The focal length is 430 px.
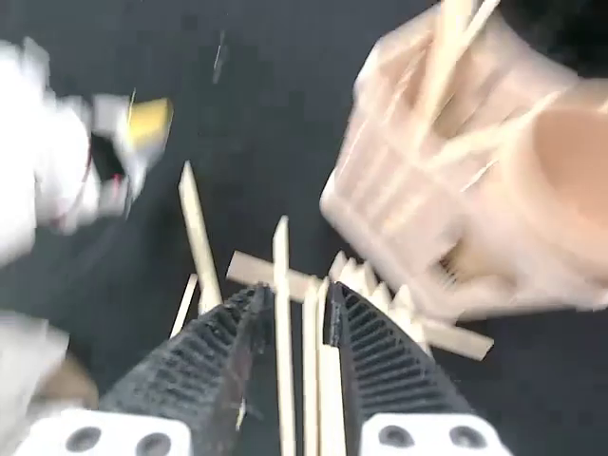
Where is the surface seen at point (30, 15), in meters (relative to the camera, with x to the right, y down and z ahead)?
(-0.220, -0.170, 0.353)

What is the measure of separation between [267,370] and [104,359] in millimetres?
110

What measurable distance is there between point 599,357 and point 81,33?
0.47 m

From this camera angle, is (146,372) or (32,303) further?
(32,303)

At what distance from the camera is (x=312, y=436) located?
0.29 meters

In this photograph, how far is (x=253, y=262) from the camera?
0.32 metres

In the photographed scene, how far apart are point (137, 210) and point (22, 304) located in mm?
99

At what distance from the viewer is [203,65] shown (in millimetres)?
351

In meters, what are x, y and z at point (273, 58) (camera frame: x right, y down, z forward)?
(-0.021, -0.135, 0.356)

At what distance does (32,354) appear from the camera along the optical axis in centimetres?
27.7

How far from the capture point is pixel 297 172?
33.3 cm

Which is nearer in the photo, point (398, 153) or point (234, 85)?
point (398, 153)

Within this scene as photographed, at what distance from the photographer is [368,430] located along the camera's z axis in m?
0.07

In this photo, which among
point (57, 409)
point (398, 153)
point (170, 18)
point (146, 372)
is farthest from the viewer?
point (170, 18)

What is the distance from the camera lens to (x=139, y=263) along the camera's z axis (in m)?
0.31

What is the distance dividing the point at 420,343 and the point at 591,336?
128mm

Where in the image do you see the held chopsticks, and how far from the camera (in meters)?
(283, 323), 0.306 meters

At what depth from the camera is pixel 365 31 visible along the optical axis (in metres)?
0.37
